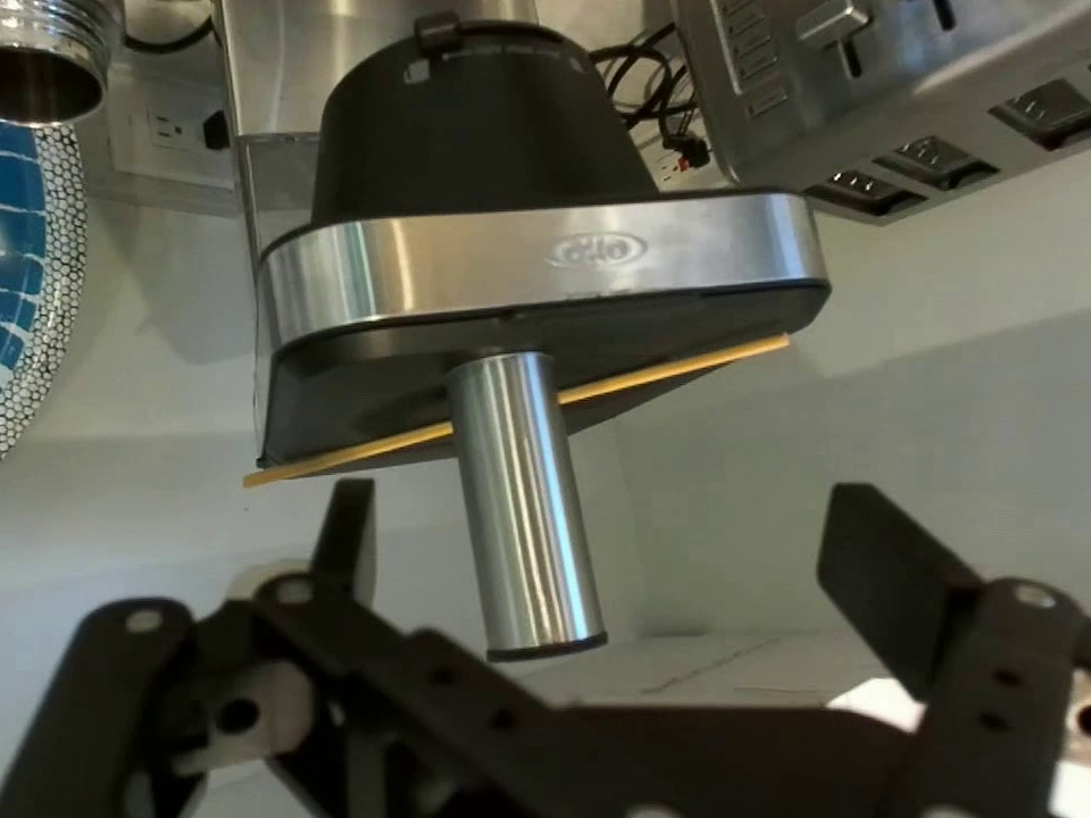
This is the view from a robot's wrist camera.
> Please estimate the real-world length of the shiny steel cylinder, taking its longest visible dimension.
Approx. 8.0cm.
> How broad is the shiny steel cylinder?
Approx. 3.1cm.
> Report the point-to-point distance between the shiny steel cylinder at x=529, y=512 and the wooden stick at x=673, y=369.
Approx. 8.3cm.
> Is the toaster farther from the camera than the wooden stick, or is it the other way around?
The toaster.
